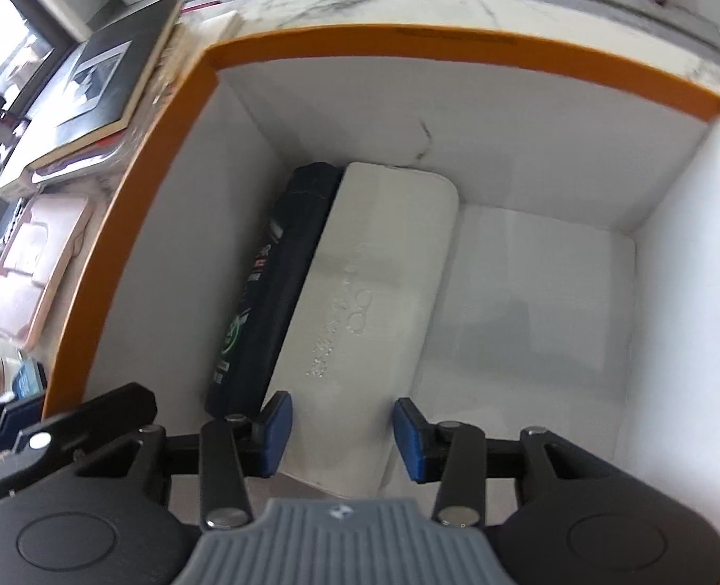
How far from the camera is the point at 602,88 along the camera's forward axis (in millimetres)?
110

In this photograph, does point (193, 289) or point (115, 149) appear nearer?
point (193, 289)

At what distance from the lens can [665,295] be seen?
13.4 cm

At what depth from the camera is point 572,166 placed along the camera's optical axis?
0.154 meters

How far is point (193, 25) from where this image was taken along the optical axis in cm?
31.3

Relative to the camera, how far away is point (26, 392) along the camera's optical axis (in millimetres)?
226

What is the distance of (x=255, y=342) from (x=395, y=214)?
3.43 inches

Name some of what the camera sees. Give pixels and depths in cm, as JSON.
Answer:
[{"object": "box floor", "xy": [534, 314], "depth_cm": 17.8}, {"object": "white case", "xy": [376, 281], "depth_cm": 17.3}, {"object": "orange box", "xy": [350, 40], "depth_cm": 12.7}, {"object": "black bottle", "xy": [266, 293], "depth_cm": 17.7}]

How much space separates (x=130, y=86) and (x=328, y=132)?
21.4cm

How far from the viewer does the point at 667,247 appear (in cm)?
13.5

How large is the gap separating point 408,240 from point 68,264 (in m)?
0.290

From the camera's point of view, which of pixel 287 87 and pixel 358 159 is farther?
pixel 358 159

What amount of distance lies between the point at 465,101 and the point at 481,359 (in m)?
0.116

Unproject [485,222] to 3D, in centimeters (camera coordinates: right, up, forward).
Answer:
(6.6, 3.7, 19.8)

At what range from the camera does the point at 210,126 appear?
0.503 feet

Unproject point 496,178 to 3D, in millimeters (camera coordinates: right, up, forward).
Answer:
(67, 56, 180)

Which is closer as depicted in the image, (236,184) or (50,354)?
(236,184)

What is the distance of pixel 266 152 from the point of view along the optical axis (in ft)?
0.646
